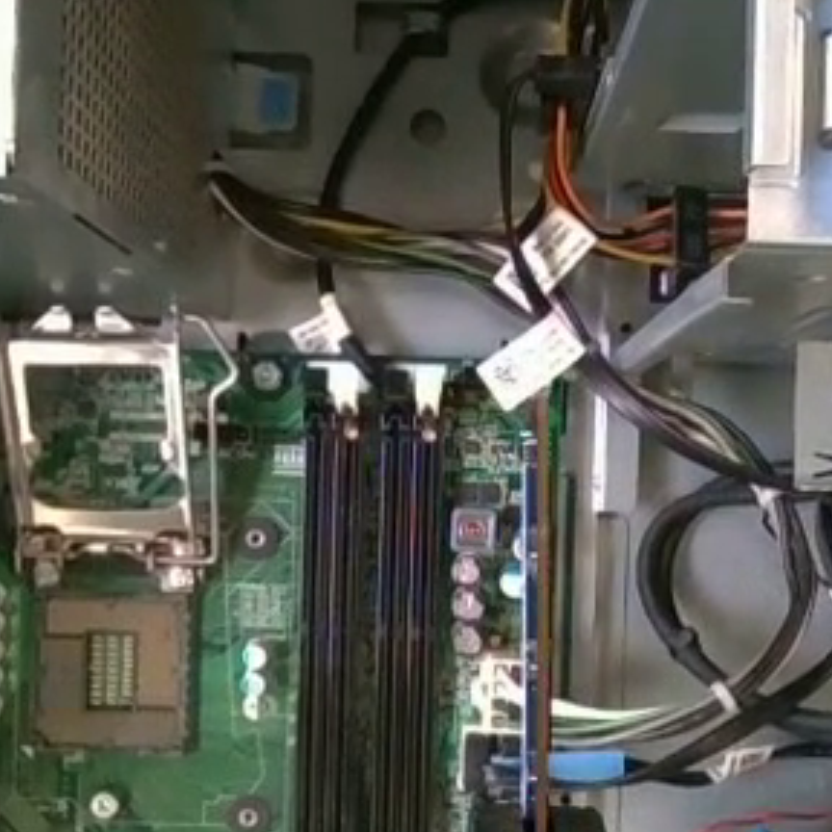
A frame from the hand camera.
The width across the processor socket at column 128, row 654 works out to 3.9 cm.
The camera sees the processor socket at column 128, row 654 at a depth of 30.7 cm.
